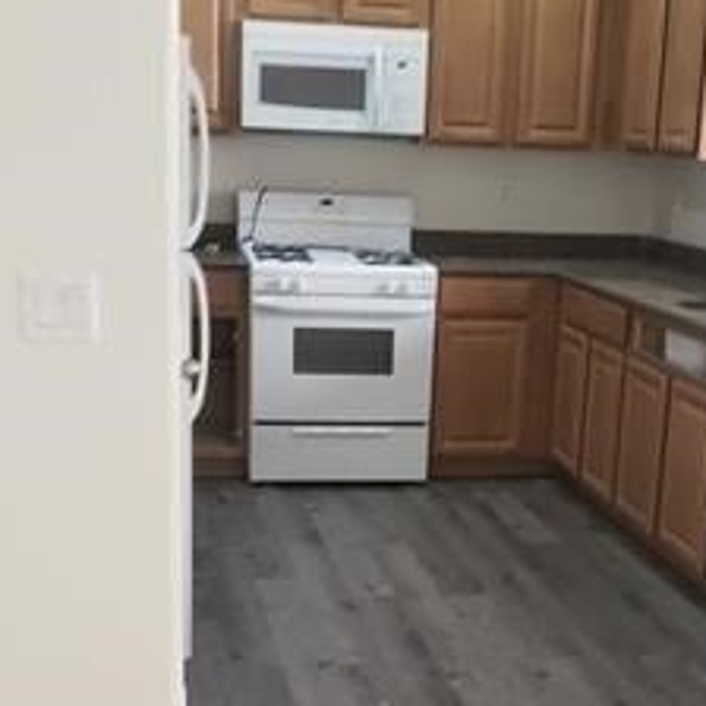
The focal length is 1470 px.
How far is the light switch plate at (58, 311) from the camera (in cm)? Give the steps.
Endpoints: (17, 307), (101, 307)
True span ~ 13.7 cm
Span in pixels = 101 - 17 = 84 px
Distance from the camera = focal length * true span / span in pixels = 1470 * 13.7 / 84 = 239.8 cm
